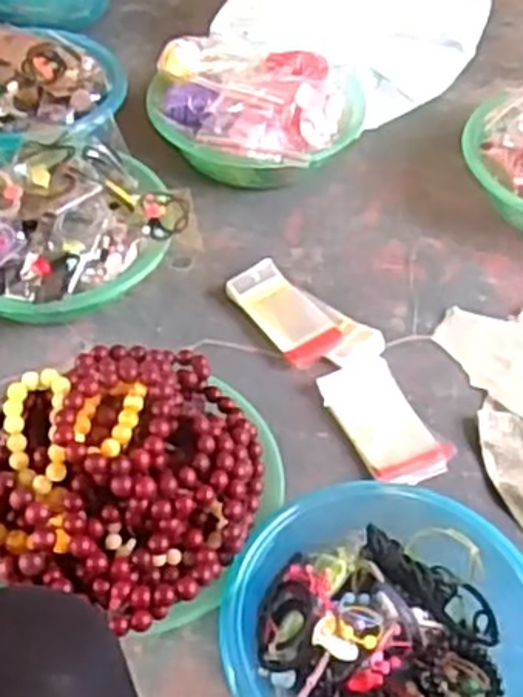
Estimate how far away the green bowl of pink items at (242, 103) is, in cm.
103.4
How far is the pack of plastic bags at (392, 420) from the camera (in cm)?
81.6
